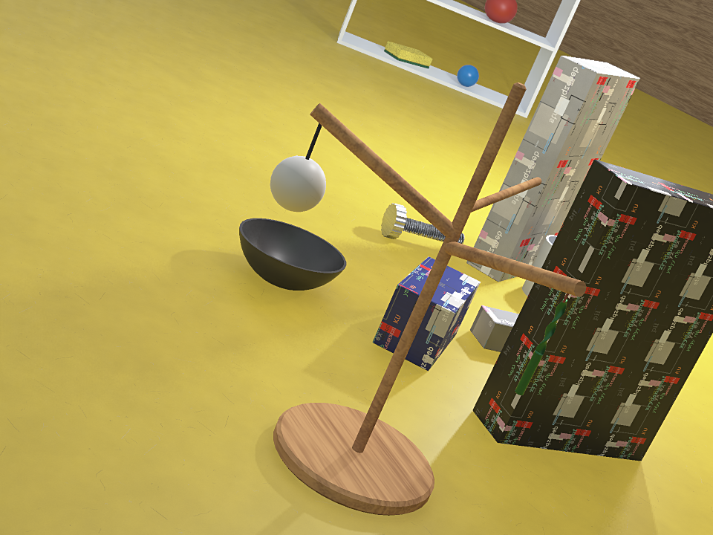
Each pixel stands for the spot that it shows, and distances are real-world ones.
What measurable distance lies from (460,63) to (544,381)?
2.348m

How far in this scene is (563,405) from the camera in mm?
1057

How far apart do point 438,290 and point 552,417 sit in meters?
0.187

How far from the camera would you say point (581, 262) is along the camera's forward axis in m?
0.989

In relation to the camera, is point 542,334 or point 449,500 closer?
point 449,500

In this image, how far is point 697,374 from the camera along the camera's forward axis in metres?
1.465

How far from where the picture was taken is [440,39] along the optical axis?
358.1 cm

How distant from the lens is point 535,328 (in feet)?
3.375

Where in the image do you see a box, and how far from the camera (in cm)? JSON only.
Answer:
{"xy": [555, 157], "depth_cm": 143.7}

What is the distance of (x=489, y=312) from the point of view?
1.268 m

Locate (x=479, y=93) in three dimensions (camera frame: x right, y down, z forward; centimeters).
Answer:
(32.2, -45.6, 284.0)

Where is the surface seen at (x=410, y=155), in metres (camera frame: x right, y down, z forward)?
(0.098, -0.203, 1.972)

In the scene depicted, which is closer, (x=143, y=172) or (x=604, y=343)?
(x=604, y=343)

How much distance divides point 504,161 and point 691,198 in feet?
4.073

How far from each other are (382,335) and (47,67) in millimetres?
768

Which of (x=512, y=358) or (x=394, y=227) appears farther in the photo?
(x=394, y=227)

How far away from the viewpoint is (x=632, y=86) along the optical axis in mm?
1536

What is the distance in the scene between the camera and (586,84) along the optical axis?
1.404m
